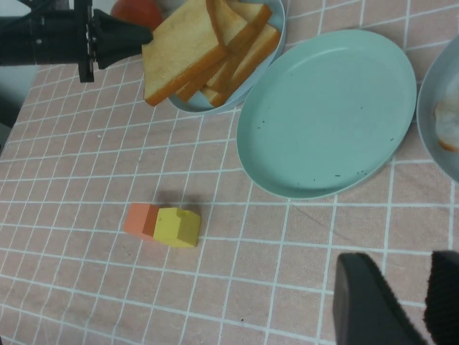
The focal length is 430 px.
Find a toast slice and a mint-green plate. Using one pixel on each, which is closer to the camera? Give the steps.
Toast slice: pixel (185, 49), depth: about 50.8 cm
Mint-green plate: pixel (325, 115), depth: about 44.1 cm
Comparison: 44.1 < 50.8
Closer: mint-green plate
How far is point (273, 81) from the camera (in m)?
0.49
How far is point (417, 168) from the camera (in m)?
0.37
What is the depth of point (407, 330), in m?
0.08
